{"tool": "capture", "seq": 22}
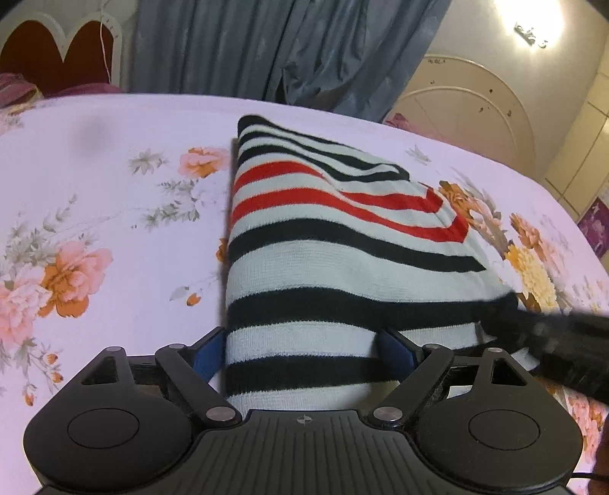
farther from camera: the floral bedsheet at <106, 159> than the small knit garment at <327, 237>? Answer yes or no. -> yes
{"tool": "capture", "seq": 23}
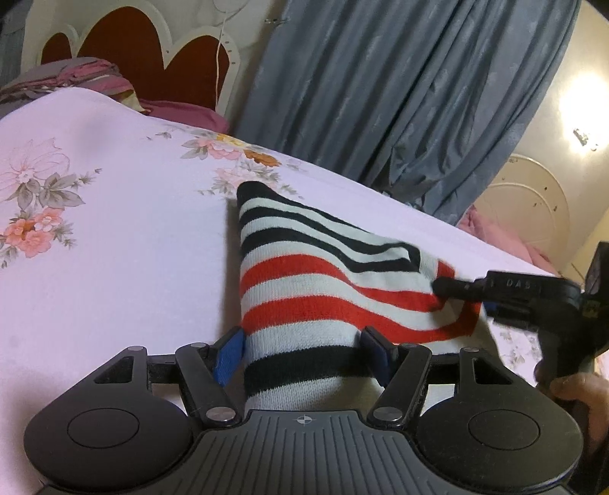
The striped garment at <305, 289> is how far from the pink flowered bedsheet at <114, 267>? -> 13.7cm
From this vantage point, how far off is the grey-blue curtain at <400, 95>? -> 119.2cm
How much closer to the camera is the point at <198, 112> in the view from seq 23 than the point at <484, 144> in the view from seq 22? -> 41.8cm
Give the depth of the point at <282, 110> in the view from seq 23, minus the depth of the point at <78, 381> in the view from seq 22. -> 117.3cm
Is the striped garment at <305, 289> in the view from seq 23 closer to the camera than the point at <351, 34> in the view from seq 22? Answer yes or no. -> yes
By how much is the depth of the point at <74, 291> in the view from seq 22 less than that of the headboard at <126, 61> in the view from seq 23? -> 82.8cm
